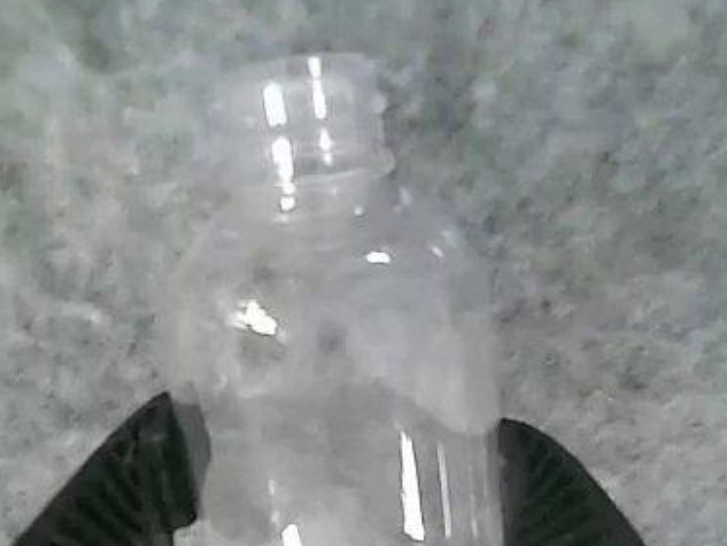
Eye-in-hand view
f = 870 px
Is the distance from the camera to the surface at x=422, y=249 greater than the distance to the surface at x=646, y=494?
nope
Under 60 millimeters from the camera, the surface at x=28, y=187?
nope
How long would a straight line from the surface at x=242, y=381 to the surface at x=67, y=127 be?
43 millimeters
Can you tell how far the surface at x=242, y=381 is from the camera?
126 millimeters
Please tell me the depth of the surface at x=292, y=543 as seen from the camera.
133 millimeters
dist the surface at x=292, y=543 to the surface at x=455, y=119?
68 millimeters
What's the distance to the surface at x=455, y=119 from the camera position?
122 millimeters
